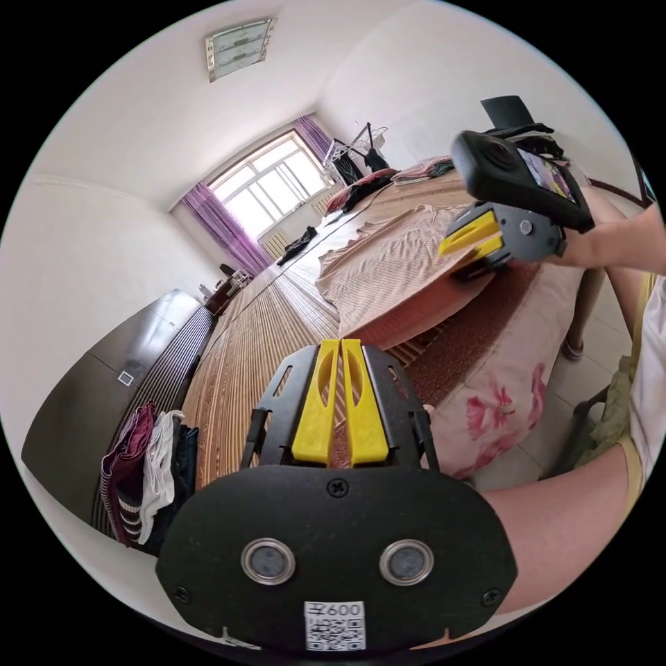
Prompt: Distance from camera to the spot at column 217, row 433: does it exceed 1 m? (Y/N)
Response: N

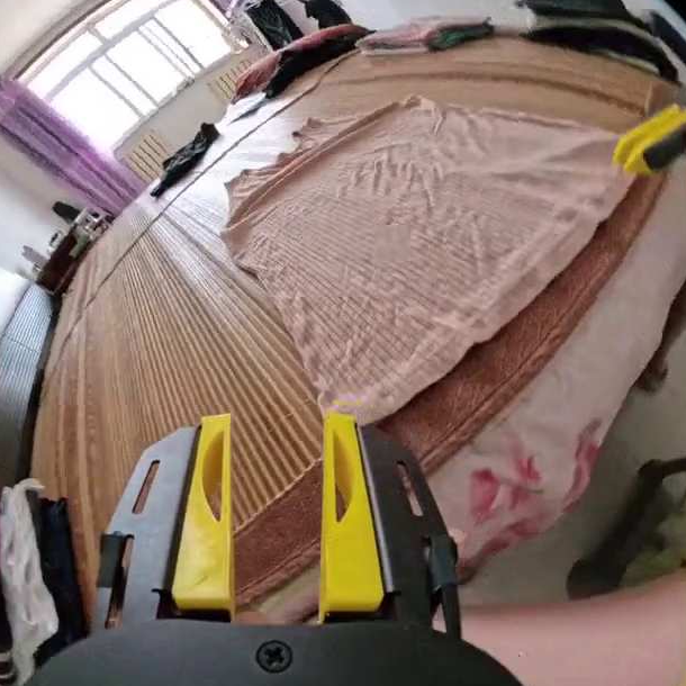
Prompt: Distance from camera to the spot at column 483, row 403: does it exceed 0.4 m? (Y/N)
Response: N

